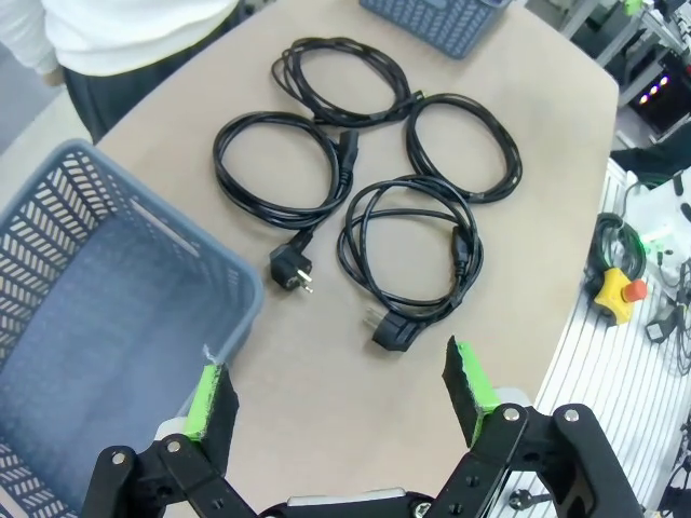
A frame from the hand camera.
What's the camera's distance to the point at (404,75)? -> 19.3 inches, roughly.
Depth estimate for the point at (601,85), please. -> Estimated at 24.8 inches.
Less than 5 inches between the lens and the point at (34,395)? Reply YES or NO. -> NO
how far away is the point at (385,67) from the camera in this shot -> Around 19.4 inches.
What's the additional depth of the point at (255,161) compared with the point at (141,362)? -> The gap is 3.6 inches.
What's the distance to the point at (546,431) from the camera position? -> Its depth is about 3.7 inches.
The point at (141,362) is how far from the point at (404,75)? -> Roughly 18.7 inches.
